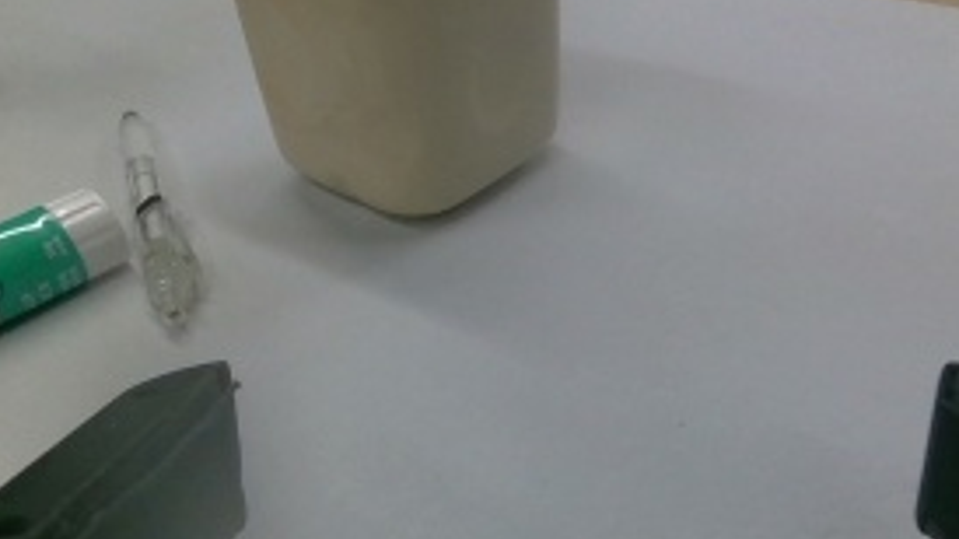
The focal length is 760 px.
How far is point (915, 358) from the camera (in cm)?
18.8
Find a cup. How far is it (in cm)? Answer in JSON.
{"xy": [404, 54], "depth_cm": 20.1}
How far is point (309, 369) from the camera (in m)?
0.197
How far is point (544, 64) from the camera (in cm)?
24.0
